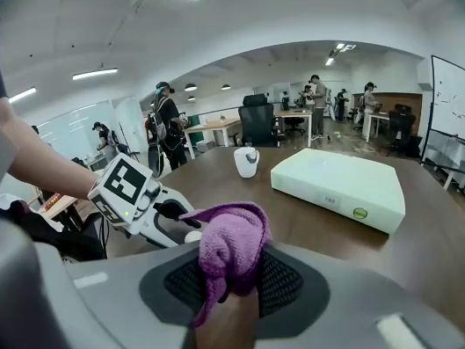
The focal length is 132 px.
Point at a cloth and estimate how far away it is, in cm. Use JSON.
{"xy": [232, 244], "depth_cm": 8.0}
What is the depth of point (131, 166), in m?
0.168
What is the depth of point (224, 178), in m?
0.507
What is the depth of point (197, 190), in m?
0.455
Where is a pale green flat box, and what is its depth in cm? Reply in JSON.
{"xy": [339, 186], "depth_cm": 24.7}
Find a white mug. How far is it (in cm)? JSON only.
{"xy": [245, 162], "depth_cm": 43.8}
